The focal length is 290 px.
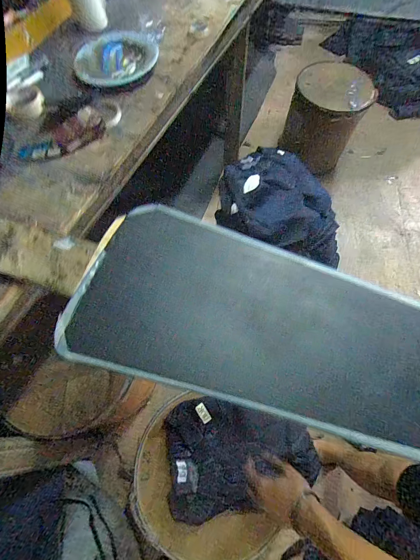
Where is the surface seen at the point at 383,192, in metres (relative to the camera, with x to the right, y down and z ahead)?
(0.939, -0.474, 1.549)

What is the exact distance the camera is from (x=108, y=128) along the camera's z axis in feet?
1.92

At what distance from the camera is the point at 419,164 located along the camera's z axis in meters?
1.66

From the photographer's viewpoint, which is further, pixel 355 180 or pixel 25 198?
pixel 355 180

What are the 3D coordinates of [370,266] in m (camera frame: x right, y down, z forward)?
(0.783, -0.065, 1.396)

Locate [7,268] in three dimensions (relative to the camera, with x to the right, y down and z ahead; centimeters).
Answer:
(-30.4, -1.7, 42.9)

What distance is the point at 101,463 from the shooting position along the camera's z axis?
1.04 meters

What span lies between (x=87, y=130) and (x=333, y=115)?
1.19 metres

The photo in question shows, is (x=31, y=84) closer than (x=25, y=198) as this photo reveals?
No

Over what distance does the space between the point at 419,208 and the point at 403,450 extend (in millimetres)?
1633

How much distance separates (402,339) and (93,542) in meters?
1.19

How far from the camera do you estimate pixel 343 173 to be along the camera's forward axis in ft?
5.27

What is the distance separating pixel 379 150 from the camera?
1.62 metres

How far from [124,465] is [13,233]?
38.08 inches

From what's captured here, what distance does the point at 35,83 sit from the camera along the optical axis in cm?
64.2

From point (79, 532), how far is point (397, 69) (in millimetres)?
2673

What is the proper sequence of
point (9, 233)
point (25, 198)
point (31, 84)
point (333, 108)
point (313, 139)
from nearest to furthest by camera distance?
point (9, 233) < point (25, 198) < point (31, 84) < point (333, 108) < point (313, 139)

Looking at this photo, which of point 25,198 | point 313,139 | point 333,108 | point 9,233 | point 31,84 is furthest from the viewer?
point 313,139

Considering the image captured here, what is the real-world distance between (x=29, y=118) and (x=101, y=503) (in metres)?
1.20

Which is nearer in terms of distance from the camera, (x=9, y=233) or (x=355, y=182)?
(x=9, y=233)

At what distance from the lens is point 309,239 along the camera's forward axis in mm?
1011

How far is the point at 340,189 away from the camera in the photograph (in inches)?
60.64

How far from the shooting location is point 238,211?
0.93m
